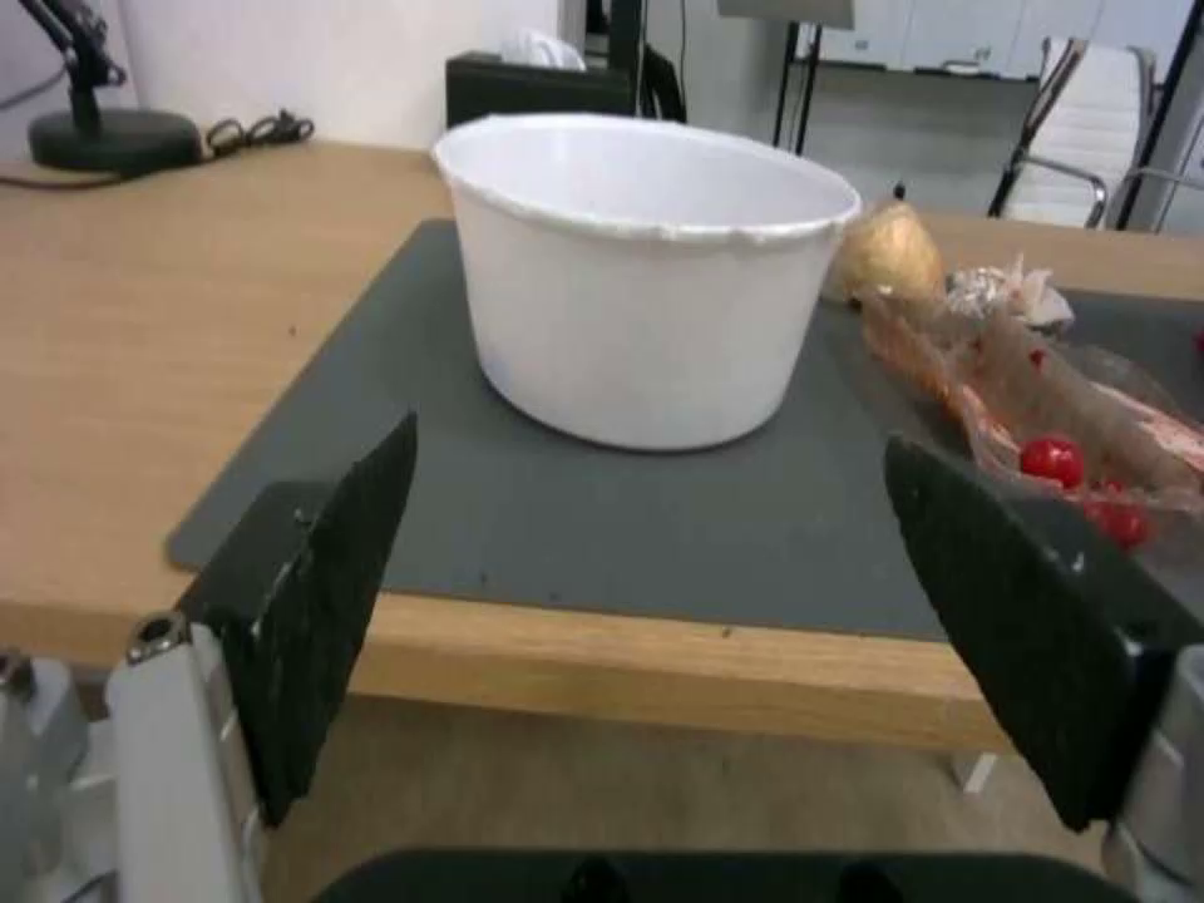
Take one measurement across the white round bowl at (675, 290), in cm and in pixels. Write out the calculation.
Actual size ≈ 17.4 cm
Edges: (462, 246), (809, 319)
Apparent size = √((809 − 462)² + (319 − 246)²) = 355 px
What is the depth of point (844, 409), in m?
0.362
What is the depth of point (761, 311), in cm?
27.6
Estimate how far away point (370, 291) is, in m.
0.430
